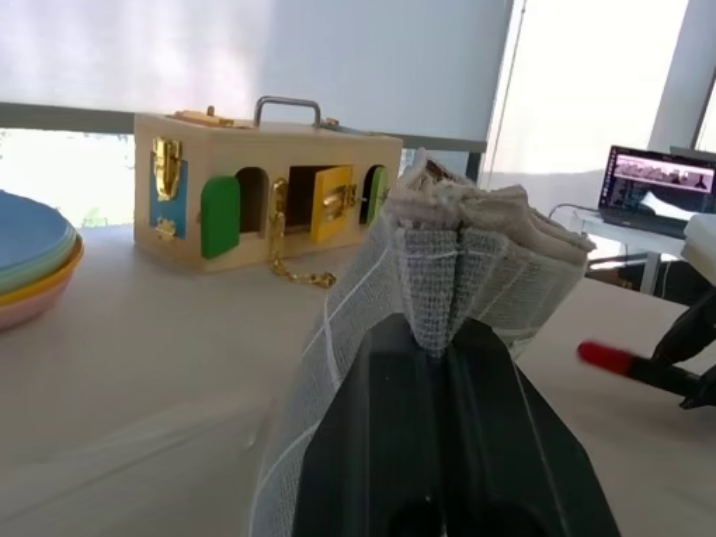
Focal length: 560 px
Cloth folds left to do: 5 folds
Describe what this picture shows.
A black gripper holds a folded grey cloth over a white-covered table, with a wooden box with colourful little doors, a stack of plates or bowls and a laptop further back.

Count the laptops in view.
There is one laptop.

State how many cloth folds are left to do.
There are 5 folds left to do.

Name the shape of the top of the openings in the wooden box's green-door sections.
Rounded arch

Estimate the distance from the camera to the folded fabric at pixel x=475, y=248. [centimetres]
7.8

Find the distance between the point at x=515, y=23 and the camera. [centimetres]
142.4

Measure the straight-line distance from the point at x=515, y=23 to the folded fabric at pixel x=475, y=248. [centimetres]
153.3

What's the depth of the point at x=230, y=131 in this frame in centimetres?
49.2

